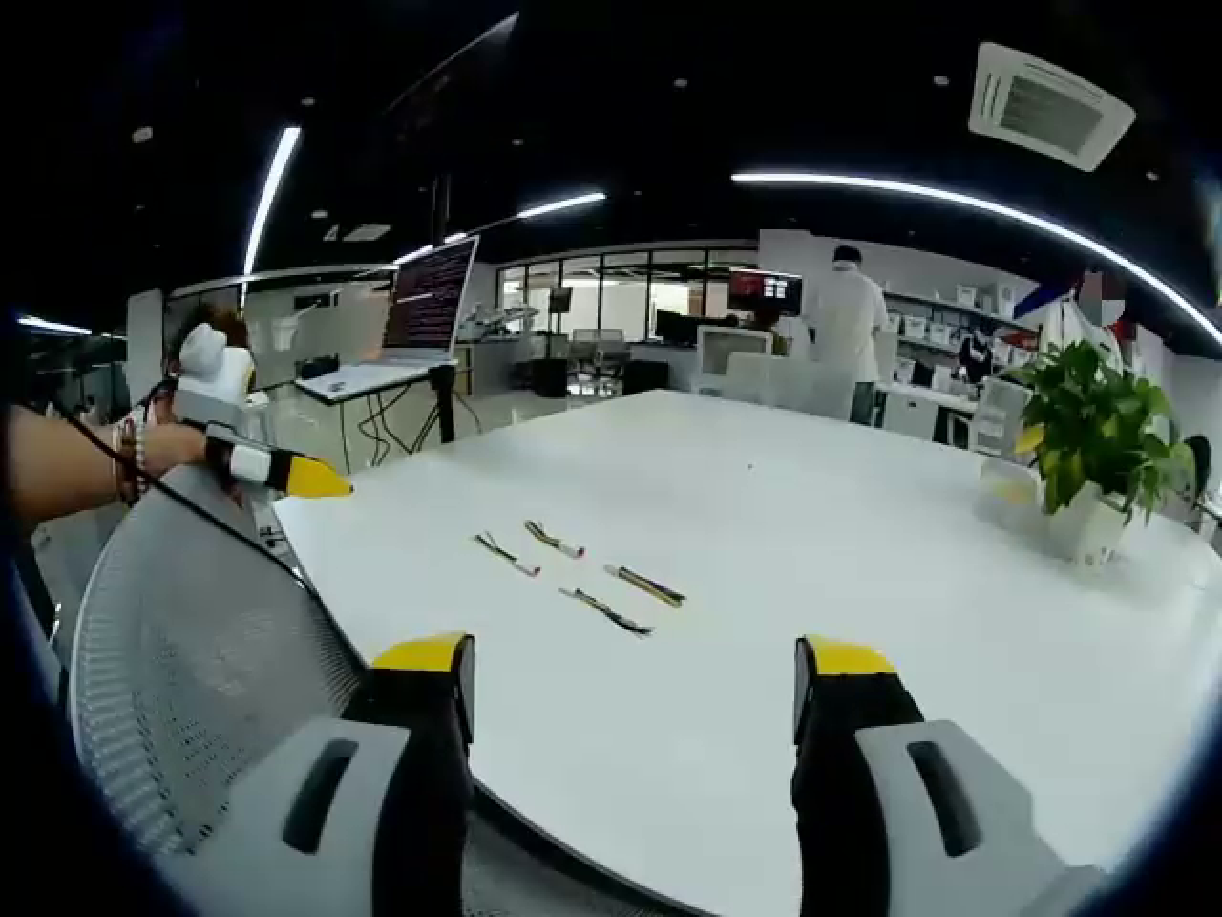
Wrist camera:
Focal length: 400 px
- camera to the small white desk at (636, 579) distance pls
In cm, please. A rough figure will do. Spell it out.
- thirty-six centimetres
